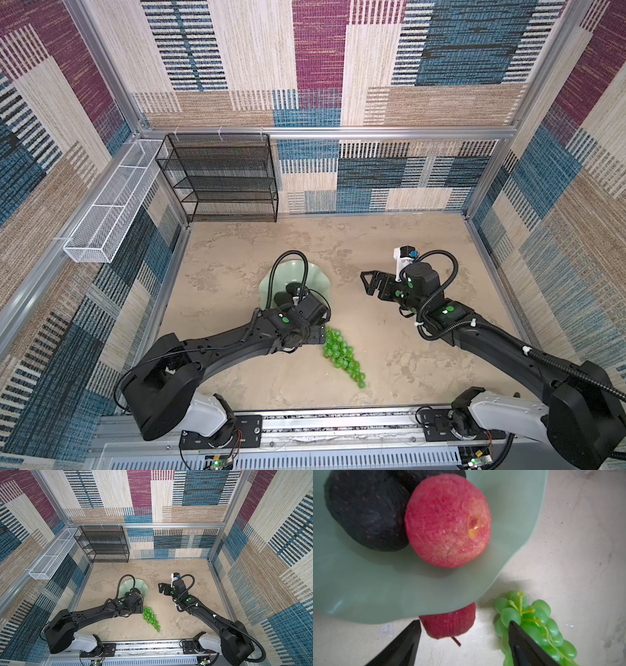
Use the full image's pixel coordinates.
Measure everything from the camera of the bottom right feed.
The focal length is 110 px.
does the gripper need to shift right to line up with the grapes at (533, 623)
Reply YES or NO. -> YES
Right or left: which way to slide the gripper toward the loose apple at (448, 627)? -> left
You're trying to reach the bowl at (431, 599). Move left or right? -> left
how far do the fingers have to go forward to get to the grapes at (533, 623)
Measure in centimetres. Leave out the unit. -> 0.9
